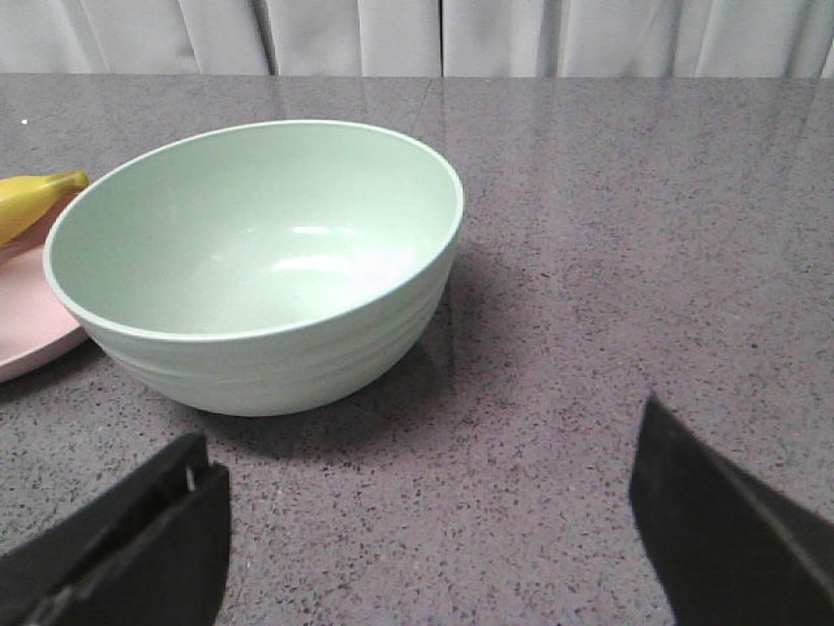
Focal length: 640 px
L/R of the plate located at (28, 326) w.r.t. gripper: left
Euclidean distance to the bowl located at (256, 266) from fingertips: 31 centimetres
the banana left/right of gripper: left
